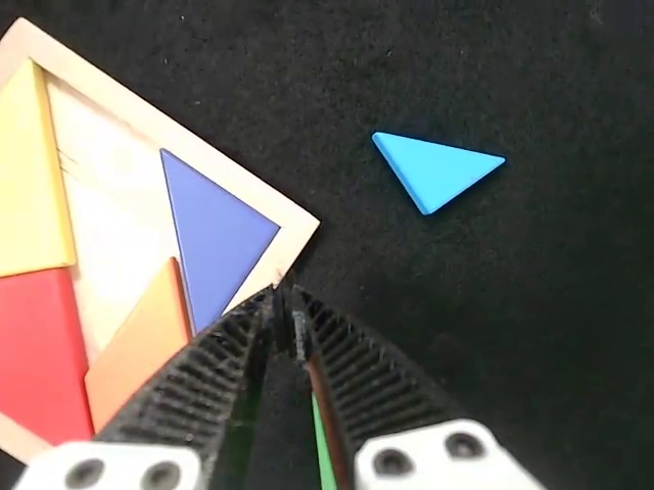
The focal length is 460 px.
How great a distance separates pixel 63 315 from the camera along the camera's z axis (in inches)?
5.89

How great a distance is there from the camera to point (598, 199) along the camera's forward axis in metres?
0.172

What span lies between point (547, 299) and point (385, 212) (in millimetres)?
68

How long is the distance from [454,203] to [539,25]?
0.073 meters

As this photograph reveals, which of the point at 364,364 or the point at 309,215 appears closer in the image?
the point at 364,364

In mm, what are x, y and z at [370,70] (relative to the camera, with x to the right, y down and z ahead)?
(11, -62, 164)

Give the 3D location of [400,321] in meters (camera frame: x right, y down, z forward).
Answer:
(0.022, 0.027, 0.165)

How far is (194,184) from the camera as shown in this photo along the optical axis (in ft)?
0.504

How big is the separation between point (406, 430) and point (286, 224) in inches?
3.48

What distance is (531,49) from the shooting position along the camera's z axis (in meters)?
0.169

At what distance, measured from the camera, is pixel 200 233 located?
0.154 metres

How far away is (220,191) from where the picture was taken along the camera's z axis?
0.154 metres

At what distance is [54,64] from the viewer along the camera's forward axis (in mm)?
151

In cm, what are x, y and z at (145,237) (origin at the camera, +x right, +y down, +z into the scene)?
(-6.5, -0.3, 15.6)

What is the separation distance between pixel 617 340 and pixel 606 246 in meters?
0.035

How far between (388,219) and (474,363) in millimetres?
61

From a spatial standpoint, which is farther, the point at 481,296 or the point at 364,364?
the point at 481,296

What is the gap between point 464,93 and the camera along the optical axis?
16.7 cm

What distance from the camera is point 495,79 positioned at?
168 millimetres

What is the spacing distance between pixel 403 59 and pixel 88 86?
0.107 metres
